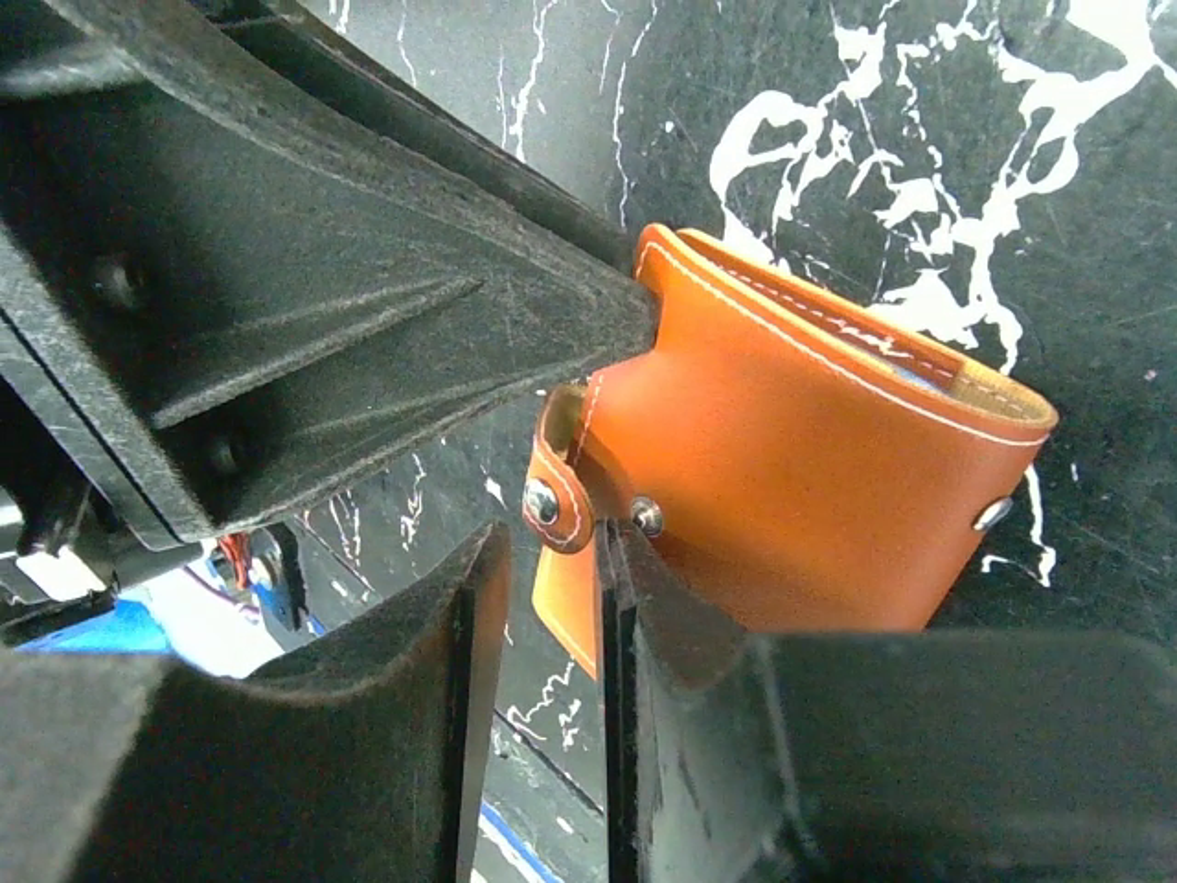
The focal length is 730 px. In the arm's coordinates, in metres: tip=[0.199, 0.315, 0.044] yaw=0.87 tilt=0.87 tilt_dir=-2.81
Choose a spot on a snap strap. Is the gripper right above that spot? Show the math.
Snap strap: pixel (585, 501)
Going straight down, the gripper lands at: (555, 527)
Offset right in the image ≈ 0.006 m
Offset up in the image ≈ 0.007 m
Image right, in the arm's axes = (cos(yaw), sin(yaw)) = (cos(0.87), sin(0.87)) = (0.645, 0.764)
Image up, in the arm's axes = (-sin(yaw), cos(yaw)) = (-0.764, 0.645)
Move = offset right × image right + offset up × image up = 0.006 × (0.645, 0.764) + 0.007 × (-0.764, 0.645) = (-0.001, 0.009) m
Goal = tip + move = (0.199, 0.315) + (-0.001, 0.009) = (0.198, 0.324) m
Length of the move = √((-0.001)² + 0.009²) = 0.009 m
Lined up (within 0.02 m)? 0.009 < 0.02, so yes
